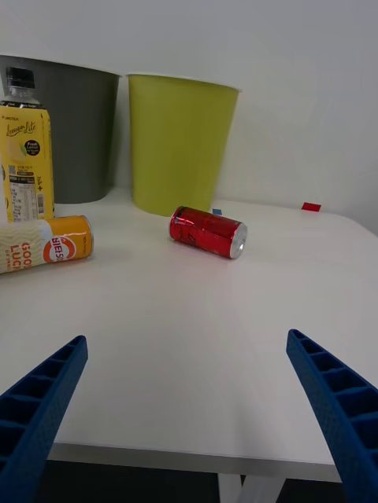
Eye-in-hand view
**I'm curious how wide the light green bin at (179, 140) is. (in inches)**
6.7 in

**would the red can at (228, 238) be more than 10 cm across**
nope

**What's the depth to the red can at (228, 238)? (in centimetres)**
41.7 cm

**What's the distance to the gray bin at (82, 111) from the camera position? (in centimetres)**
49.8 cm

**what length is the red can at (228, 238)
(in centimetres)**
11.2 cm

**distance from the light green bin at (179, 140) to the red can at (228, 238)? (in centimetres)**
20.2 cm

